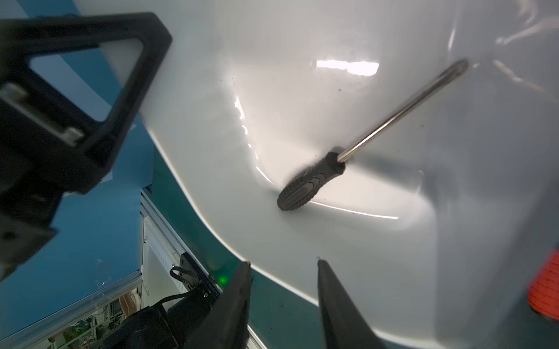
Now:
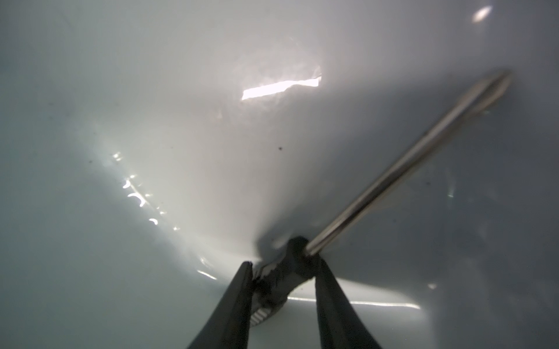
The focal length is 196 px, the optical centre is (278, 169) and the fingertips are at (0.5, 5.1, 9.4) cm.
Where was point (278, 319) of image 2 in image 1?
[300, 215]
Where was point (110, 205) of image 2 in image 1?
[223, 112]
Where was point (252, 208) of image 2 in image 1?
[310, 126]
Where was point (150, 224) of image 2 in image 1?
[241, 130]
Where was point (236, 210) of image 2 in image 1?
[298, 127]
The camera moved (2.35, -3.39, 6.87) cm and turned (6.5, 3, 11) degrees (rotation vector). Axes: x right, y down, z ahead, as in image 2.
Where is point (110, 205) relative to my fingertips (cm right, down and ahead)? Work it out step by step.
Match in image 1: (223, 112)
Lens distortion: small
With the camera's turn undone = (223, 112) rotated by (-6.5, -3, -11) degrees = (205, 147)
Shift in x = 205 - 110 = 95 px
Pixels from centre = 205 - 278 = -73 px
Depth = (focal length · move right - pixels from centre · move ahead) / shift = (196 · 2.35 - (-73) · 6.87) / 95 = (460.6 - (-501.51)) / 95 = 962.11 / 95 = 10.1 cm
Right of the camera = (x - centre x) · depth / focal length = (110 - 278) · 10.1 / 196 = -8.7 cm
Down from the camera = (y - centre y) · depth / focal length = (205 - 169) · 10.1 / 196 = 1.9 cm
From the fingertips = (right, down, depth) - fingertips = (-8.7, 1.9, 10.1) - (0.5, 5.1, 9.4) = (-9.2, -3.2, 0.7) cm
Between the fingers? no
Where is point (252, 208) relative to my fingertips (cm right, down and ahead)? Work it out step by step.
Match in image 1: (310, 126)
Lens distortion: small, but non-square pixels can throw off triangulation
Depth ≈ 9.4 cm
Right of the camera ≈ -1.2 cm
Down from the camera ≈ 1.7 cm
From the fingertips = (right, down, depth) - fingertips = (-1.2, 1.7, 9.4) - (0.5, 5.1, 9.4) = (-1.7, -3.4, 0.0) cm
Between the fingers? no
